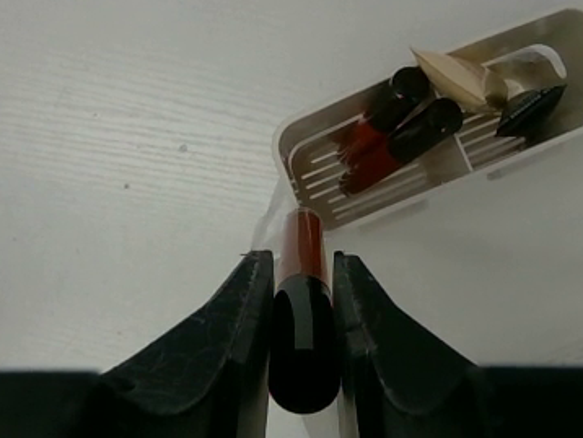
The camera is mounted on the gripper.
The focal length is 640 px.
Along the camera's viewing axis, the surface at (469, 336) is 358 millimeters out.
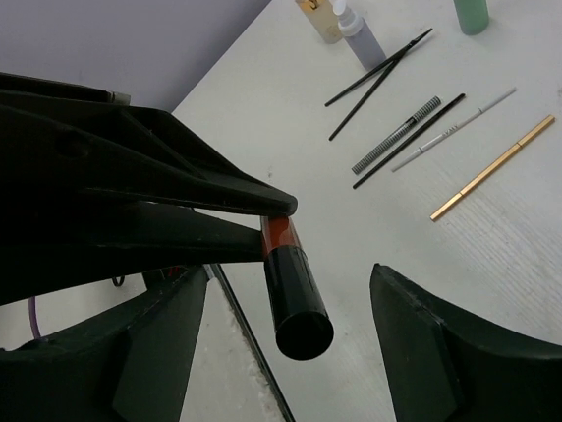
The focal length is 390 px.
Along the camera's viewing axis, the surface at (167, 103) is 760 millimeters out.
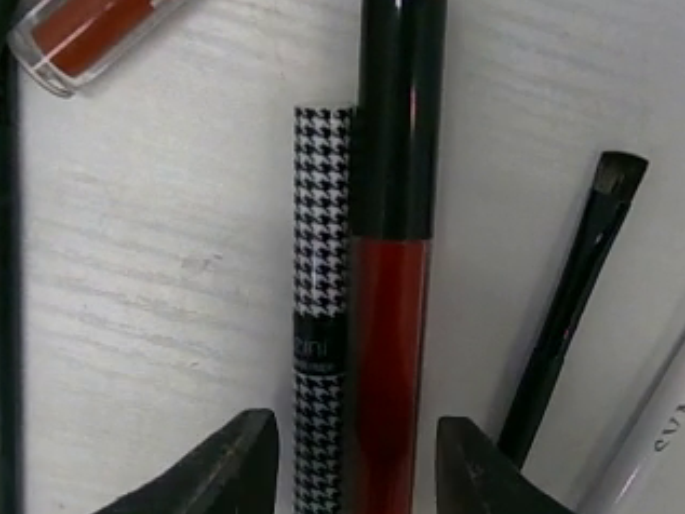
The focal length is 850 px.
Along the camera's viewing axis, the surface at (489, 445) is 122 millimeters out.
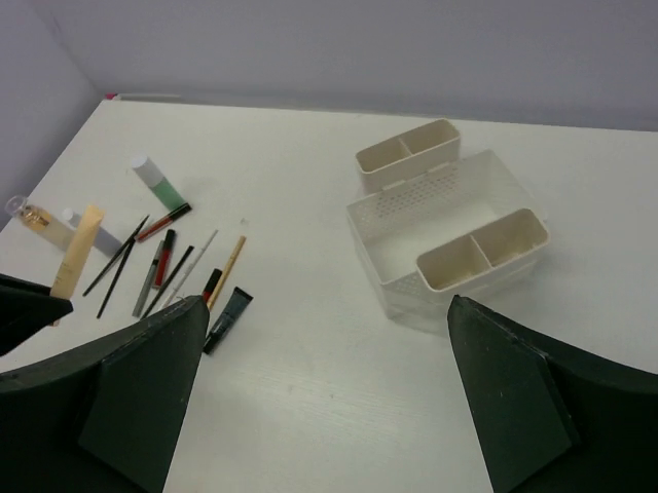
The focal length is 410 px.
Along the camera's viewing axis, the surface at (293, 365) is 507 millimeters out.
